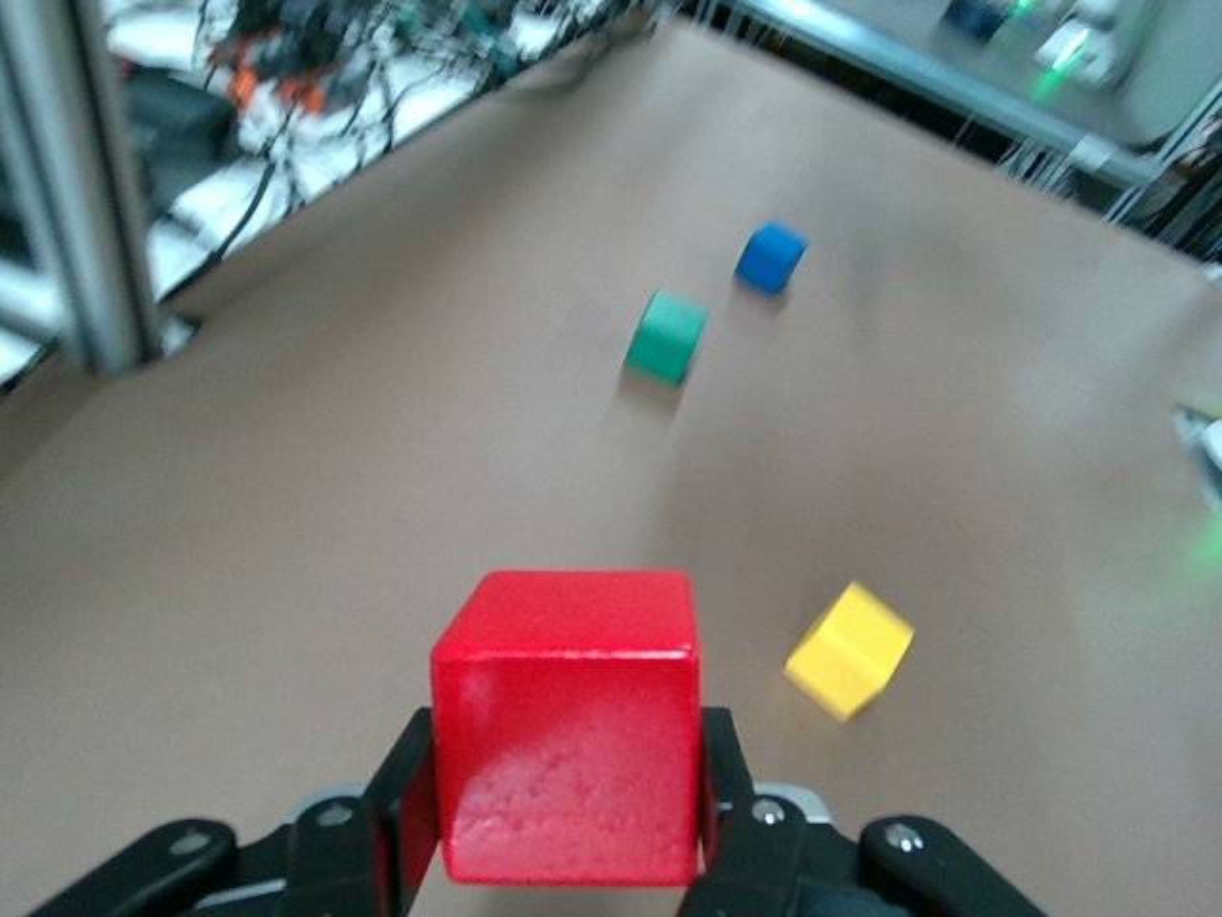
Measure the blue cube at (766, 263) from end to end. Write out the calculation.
Real size: about 6.3 cm
Endpoints: (755, 285), (786, 228)
Size in pixels = sqrt((786 - 755)^2 + (285 - 228)^2) = 65 px
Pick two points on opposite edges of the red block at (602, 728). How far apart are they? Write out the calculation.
Real size: about 5.0 cm
Endpoints: (434, 728), (699, 728)
Size in pixels = 699 - 434 = 265 px
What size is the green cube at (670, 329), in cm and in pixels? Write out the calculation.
Real size: about 6.4 cm
Endpoints: (653, 372), (682, 300)
Size in pixels = sqrt((682 - 653)^2 + (372 - 300)^2) = 78 px
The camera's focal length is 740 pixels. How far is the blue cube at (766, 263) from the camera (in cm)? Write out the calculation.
Depth = focal length * real size / size in pixels = 740 * 6.3 / 65 = 71.7 cm
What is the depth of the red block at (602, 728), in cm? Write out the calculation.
Depth = focal length * real size / size in pixels = 740 * 5.0 / 265 = 14.0 cm
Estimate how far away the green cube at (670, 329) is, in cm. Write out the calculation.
Depth = focal length * real size / size in pixels = 740 * 6.4 / 78 = 60.7 cm
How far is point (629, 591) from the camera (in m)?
0.169
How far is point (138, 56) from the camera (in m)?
0.646
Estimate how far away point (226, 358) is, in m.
0.492
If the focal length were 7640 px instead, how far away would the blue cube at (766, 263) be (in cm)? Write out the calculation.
Depth = focal length * real size / size in pixels = 7640 * 6.3 / 65 = 740.5 cm
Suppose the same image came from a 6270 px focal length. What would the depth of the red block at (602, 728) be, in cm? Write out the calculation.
Depth = focal length * real size / size in pixels = 6270 * 5.0 / 265 = 118.3 cm
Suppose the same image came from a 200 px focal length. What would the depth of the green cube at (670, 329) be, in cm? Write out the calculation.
Depth = focal length * real size / size in pixels = 200 * 6.4 / 78 = 16.4 cm
